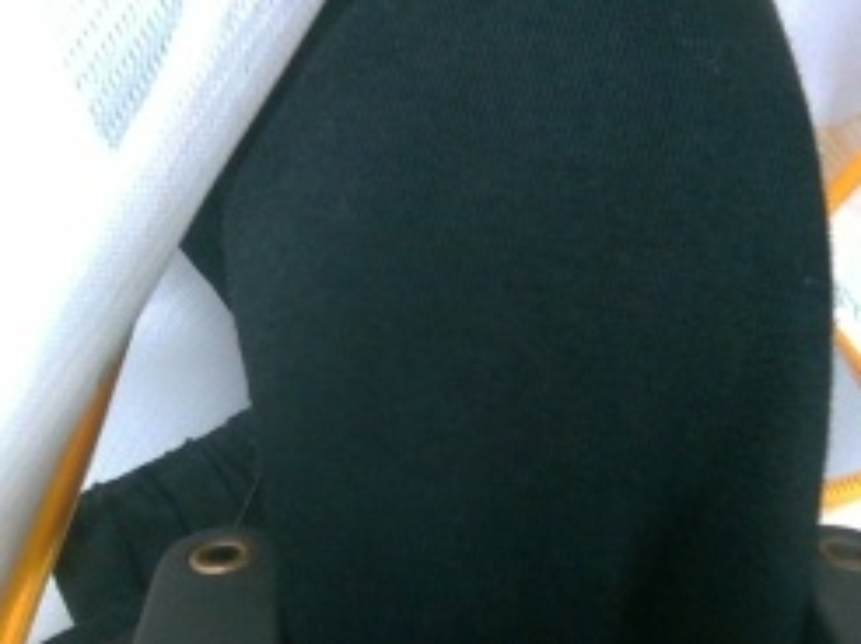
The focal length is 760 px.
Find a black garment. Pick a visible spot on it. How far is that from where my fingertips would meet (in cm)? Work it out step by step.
Where the fingertips would meet: at (485, 436), depth ≈ 11.4 cm
Black garment: at (509, 232), depth ≈ 6.2 cm
Forward = object depth - fingertip depth = 6.2 - 11.4 = -5.2 cm
Right of the fingertips ≈ -0.2 cm
Down from the fingertips ≈ -2.0 cm
Distance = √(forward² + right² + down²) = √((-5.2)² + (-0.2)² + (-2.0)²) = 5.6 cm
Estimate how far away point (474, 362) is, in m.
0.06
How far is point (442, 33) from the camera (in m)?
0.06
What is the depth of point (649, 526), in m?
0.06
